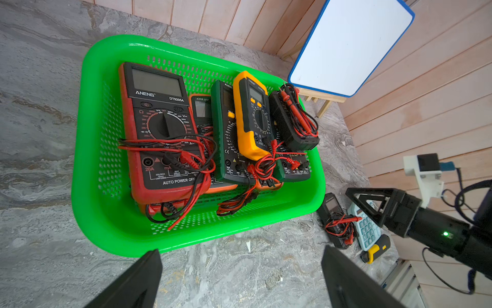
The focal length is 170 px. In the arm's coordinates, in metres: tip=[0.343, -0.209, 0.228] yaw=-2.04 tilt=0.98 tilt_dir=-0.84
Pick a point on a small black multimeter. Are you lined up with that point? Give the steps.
Small black multimeter: pixel (336, 221)
Spot straight below the gripper: (190, 247)
Error right in the picture ≈ 0.348 m
Error up in the picture ≈ 0.042 m
Picture right, in the arm's axes = (cos(yaw), sin(yaw)) = (cos(-2.04), sin(-2.04)) = (-0.452, -0.892)
Picture up, in the arm's axes = (-sin(yaw), cos(yaw)) = (0.892, -0.452)
Move = error right · picture right + error up · picture up = 0.348 · (-0.452, -0.892) + 0.042 · (0.892, -0.452) = (-0.120, -0.329) m
Goal = tip + move = (0.343, -0.209) + (-0.120, -0.329) = (0.223, -0.538) m
Length of the move = √((-0.120)² + (-0.329)²) = 0.350 m
Lined up (within 0.02 m)? 0.350 ≥ 0.02, so no
